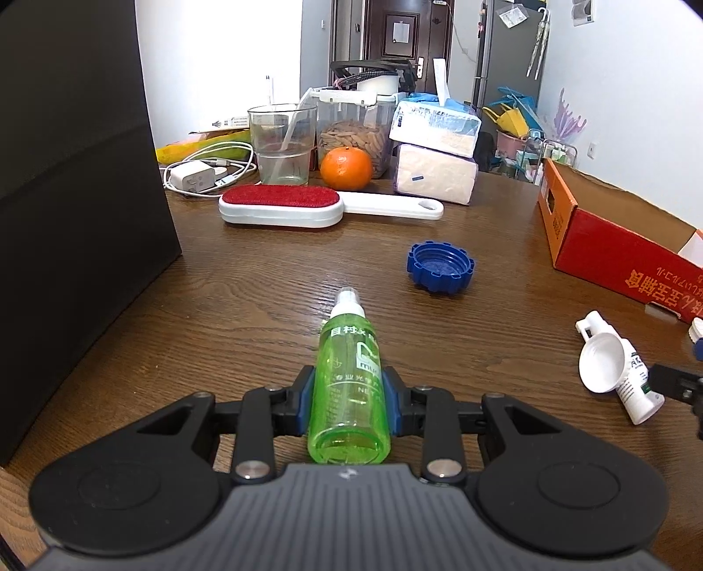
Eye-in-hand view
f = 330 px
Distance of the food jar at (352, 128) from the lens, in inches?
16.1 inches
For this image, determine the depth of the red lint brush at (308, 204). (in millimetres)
307 millimetres
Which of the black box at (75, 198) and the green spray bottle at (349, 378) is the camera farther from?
the black box
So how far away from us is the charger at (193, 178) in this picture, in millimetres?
381 millimetres
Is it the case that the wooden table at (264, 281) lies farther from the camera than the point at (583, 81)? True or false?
false
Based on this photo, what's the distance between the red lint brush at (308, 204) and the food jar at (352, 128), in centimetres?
17.8 centimetres
